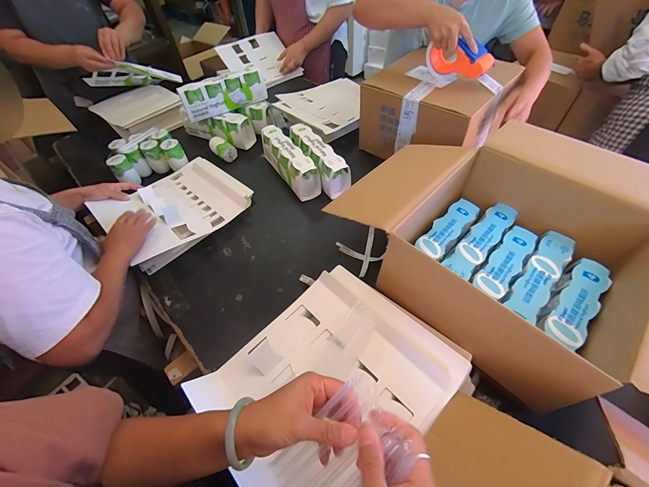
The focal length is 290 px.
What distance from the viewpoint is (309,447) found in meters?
0.306

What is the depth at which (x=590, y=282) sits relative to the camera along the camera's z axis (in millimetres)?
503

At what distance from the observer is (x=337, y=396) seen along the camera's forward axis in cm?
29.7

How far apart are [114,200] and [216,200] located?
0.254m

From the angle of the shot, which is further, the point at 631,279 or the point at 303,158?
the point at 303,158

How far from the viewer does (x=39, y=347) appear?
16.08 inches

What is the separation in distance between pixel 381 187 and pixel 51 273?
552 mm

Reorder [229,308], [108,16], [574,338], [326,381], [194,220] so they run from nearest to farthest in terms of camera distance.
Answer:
[326,381] < [574,338] < [229,308] < [194,220] < [108,16]

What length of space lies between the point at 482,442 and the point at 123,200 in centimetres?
90.6

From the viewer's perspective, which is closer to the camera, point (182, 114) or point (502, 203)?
point (502, 203)

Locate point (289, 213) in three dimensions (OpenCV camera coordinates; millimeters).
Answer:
(-98, -82, 802)

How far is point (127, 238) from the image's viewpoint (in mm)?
600

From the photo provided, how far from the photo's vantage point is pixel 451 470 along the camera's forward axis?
0.331 m

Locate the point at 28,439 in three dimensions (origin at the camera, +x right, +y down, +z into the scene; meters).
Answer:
(-0.236, 0.156, 0.232)

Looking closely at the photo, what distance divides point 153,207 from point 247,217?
0.243 meters

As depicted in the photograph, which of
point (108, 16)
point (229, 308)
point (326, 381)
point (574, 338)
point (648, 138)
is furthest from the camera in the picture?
point (108, 16)

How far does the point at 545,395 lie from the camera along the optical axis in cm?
40.3

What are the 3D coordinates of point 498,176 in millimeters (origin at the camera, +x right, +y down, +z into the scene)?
(369, -142, 616)

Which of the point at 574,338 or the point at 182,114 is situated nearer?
the point at 574,338

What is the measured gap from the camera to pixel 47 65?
3.418 ft

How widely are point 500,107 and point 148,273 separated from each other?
1.021 m

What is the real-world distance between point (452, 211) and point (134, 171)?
0.904m

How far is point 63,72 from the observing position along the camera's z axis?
1069 millimetres
